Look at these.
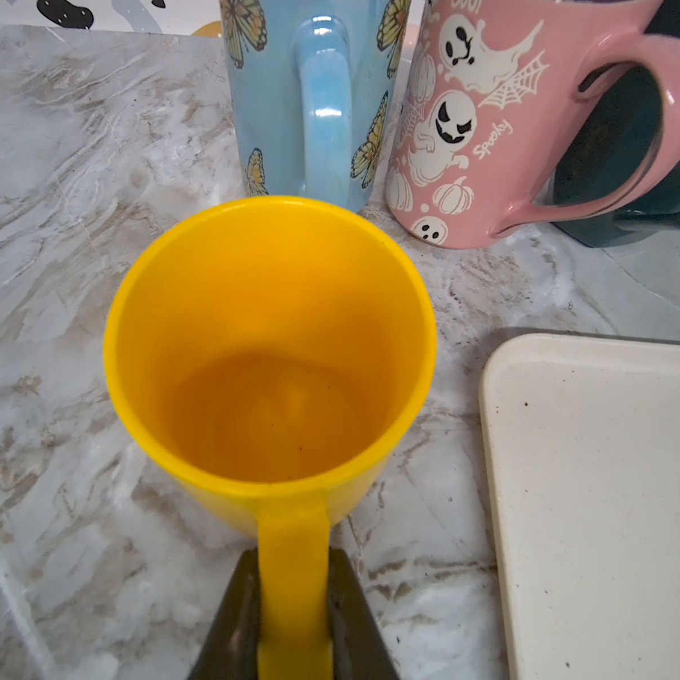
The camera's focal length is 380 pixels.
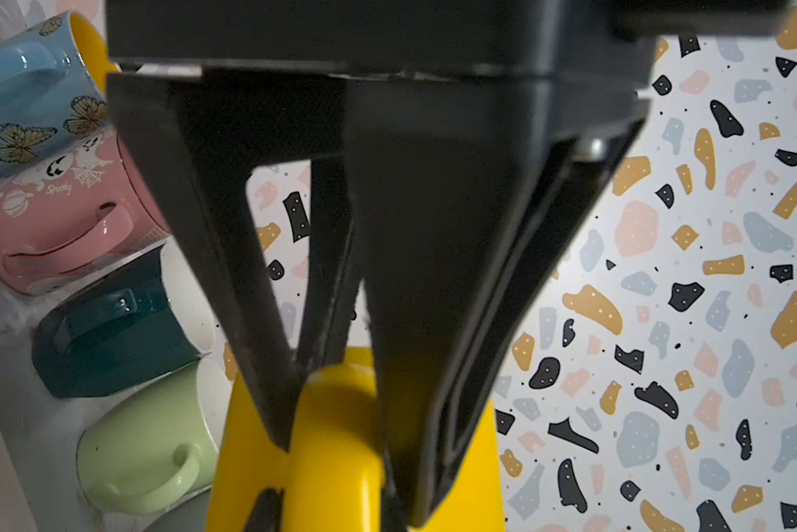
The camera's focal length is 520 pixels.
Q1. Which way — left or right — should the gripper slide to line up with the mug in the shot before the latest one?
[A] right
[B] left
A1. [A]

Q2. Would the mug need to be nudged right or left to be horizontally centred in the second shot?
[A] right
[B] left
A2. [A]

